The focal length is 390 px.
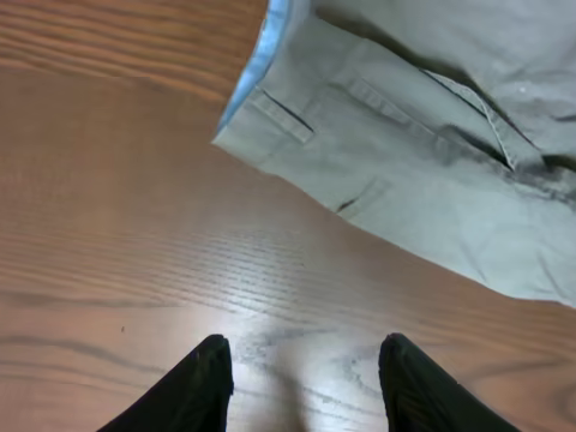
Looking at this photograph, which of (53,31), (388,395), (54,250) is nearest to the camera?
(388,395)

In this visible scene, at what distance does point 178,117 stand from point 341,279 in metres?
0.196

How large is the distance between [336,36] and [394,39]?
2.03 inches

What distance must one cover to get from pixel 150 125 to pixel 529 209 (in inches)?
13.02

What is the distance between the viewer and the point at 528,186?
32.4cm

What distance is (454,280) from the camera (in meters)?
0.343

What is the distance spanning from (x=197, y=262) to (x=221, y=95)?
0.143m

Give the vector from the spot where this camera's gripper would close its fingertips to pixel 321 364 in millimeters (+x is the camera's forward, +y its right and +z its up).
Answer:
(263, 27, -103)

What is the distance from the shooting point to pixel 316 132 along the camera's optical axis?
305 millimetres

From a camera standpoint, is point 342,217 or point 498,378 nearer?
point 342,217

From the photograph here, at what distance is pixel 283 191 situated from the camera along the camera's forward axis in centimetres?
33.3

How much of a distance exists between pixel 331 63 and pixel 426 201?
13.7 cm

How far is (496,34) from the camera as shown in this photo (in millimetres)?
308

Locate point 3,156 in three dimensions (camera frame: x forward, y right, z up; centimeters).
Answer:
(33.3, -23.7, 5.0)

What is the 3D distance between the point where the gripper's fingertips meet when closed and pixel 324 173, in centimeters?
23.8

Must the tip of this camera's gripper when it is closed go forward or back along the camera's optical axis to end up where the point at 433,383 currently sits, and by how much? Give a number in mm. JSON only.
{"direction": "back", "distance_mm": 29}

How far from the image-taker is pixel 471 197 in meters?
0.322

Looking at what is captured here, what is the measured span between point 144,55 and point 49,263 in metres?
0.196

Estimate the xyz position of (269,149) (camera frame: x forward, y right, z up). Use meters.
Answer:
(0.311, -0.014, 0.053)

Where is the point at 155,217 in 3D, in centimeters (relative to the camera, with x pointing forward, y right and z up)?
(33.9, -11.3, -0.2)

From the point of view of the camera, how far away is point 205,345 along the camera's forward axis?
85 millimetres

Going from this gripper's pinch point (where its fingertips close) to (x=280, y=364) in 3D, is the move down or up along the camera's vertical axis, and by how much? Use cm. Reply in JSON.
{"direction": "down", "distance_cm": 10.3}

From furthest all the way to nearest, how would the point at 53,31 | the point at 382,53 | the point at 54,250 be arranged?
the point at 54,250 > the point at 53,31 > the point at 382,53

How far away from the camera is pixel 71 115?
32.7 centimetres

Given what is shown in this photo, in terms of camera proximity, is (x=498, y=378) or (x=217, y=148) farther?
(x=498, y=378)

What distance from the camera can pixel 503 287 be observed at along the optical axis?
342mm
